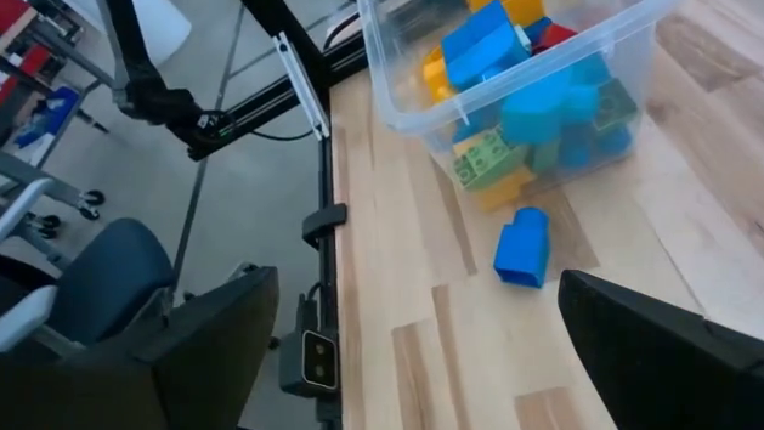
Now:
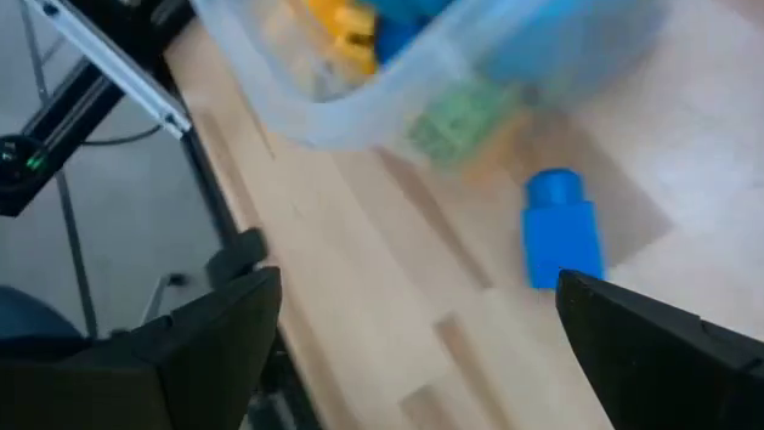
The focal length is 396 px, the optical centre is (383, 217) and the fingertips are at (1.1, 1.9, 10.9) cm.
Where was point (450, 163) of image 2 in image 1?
[470, 185]
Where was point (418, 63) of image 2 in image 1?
[446, 106]
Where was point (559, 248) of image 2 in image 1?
[518, 255]
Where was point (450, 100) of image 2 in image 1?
[481, 147]
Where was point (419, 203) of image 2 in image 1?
[451, 214]
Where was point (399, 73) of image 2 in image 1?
[437, 108]
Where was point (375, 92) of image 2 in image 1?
[426, 114]
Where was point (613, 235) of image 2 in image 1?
[555, 258]
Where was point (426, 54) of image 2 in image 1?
[450, 103]
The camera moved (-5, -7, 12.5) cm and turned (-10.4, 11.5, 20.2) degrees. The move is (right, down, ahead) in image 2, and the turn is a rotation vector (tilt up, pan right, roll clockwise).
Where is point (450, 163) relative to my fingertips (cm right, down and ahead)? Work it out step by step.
Same point in image 1: (470, 185)
Lens distortion: small
With the camera's turn undone = (470, 185) rotated by (10.4, -11.5, -20.2) degrees = (363, 98)
Shift in x = 363 − 450 = -87 px
Pixels from centre = 363 − 383 = -20 px
Depth = (focal length × move right − pixels from centre × move ahead) / shift = (396 × (-5) − (-20) × 12.5) / (-87) = (-1980 − (-250)) / (-87) = -1730 / (-87) = 19.9 cm
Right of the camera = (x − centre x) × depth / focal length = (450 − 383) × 19.9 / 396 = 3.4 cm
Down from the camera = (y − centre y) × depth / focal length = (163 − 217) × 19.9 / 396 = -2.7 cm
Offset = (right, down, depth) − fingertips = (3.4, -2.7, 19.9) − (1.1, 1.9, 10.9) = (2.3, -4.6, 9.0) cm
Between the fingers? no
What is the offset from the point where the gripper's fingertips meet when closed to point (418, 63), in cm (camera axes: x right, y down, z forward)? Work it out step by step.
Same point in image 1: (446, 106)
Lens distortion: small
With the camera's turn undone = (446, 106) rotated by (10.4, -11.5, -20.2) degrees = (311, 23)
Shift in x = 311 − 418 = -107 px
Pixels from centre = 311 − 383 = -72 px
Depth = (focal length × move right − pixels from centre × move ahead) / shift = (396 × (-5) − (-72) × 12.5) / (-107) = (-1980 − (-900)) / (-107) = -1080 / (-107) = 10.1 cm
Right of the camera = (x − centre x) × depth / focal length = (418 − 383) × 10.1 / 396 = 0.9 cm
Down from the camera = (y − centre y) × depth / focal length = (63 − 217) × 10.1 / 396 = -3.9 cm
Offset = (right, down, depth) − fingertips = (0.9, -3.9, 10.1) − (1.1, 1.9, 10.9) = (-0.2, -5.8, -0.8) cm
Between the fingers? no
